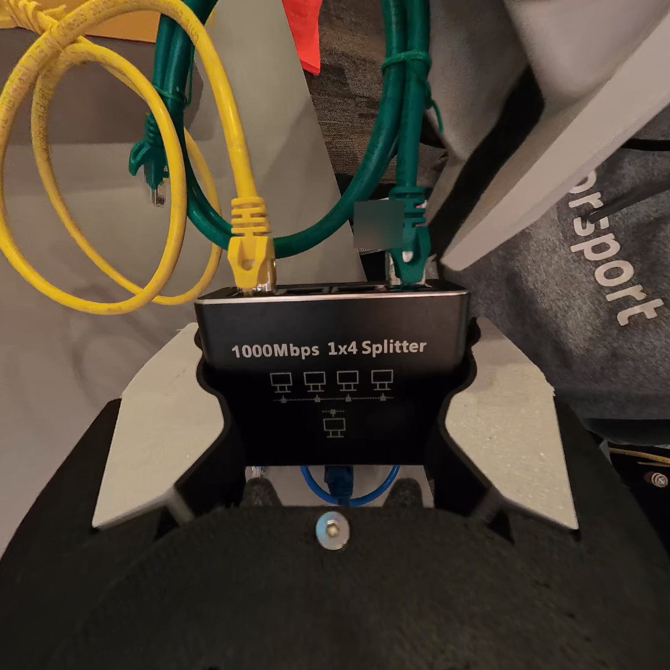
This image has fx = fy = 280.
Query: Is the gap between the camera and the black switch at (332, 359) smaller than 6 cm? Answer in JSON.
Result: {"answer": false}
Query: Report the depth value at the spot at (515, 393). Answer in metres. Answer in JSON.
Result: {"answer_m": 0.081}
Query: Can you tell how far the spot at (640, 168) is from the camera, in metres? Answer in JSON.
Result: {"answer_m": 0.214}
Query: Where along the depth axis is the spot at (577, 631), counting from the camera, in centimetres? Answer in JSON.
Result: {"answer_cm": 3.9}
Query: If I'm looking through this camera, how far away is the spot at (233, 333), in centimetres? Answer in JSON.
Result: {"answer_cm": 8.7}
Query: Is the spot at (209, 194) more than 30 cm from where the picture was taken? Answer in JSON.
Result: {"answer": false}
